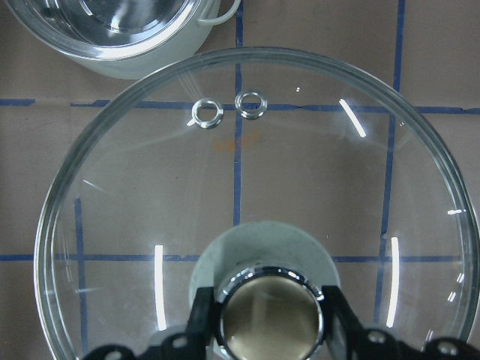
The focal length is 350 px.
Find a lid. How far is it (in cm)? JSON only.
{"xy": [229, 139], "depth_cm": 51.9}
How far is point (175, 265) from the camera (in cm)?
54.3
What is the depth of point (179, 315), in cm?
51.6
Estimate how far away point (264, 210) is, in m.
0.54
